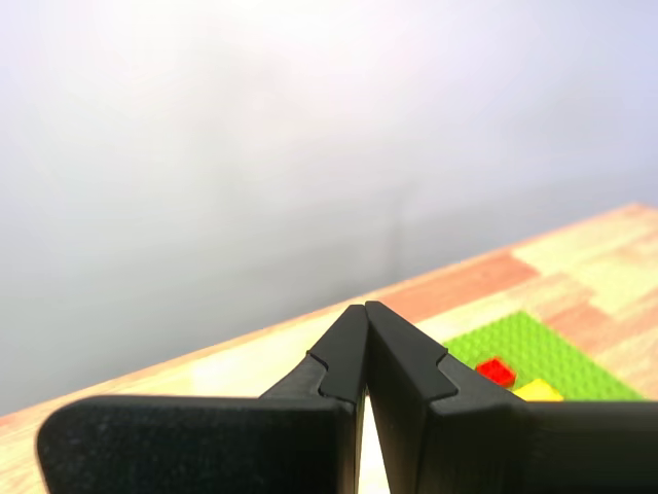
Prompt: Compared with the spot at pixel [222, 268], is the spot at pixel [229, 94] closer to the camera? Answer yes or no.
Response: Yes.

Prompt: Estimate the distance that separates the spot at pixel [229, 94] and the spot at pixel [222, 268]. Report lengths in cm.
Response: From the spot at pixel [229, 94] to the spot at pixel [222, 268] it is 43.8 centimeters.

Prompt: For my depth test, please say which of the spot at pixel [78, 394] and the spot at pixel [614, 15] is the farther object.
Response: From the camera's viewpoint, the farther of the spot at pixel [78, 394] and the spot at pixel [614, 15] is the spot at pixel [614, 15].

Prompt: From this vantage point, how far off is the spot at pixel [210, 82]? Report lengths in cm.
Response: The camera is separated from the spot at pixel [210, 82] by 86.7 centimeters.

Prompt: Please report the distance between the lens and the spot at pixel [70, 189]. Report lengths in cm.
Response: From where the picture was taken, the spot at pixel [70, 189] is about 84.7 centimeters away.

